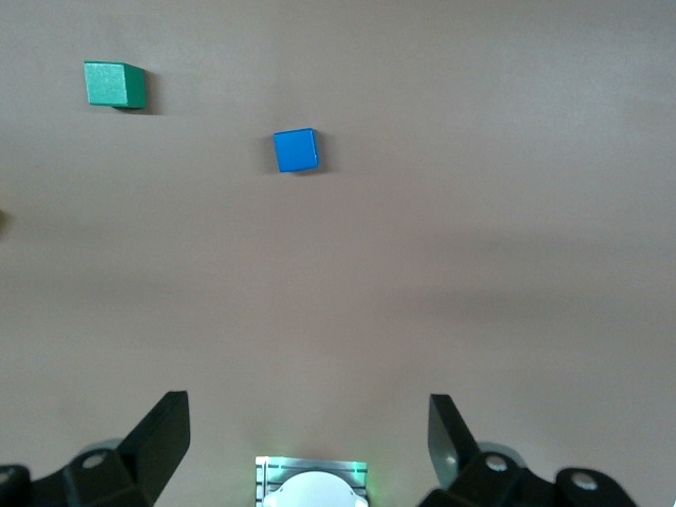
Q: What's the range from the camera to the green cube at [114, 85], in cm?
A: 49.0 cm
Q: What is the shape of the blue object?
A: The blue object is a cube.
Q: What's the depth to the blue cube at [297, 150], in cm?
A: 51.3 cm
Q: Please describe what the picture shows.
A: The picture shows a green cube and a blue cube on a plain greyish-beige surface, with two black gripper fingers and a white rounded object with a silvery part at the bottom edge.
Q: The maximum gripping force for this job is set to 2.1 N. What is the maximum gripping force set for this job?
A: 2.1 N
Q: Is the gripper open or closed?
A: The gripper is open.
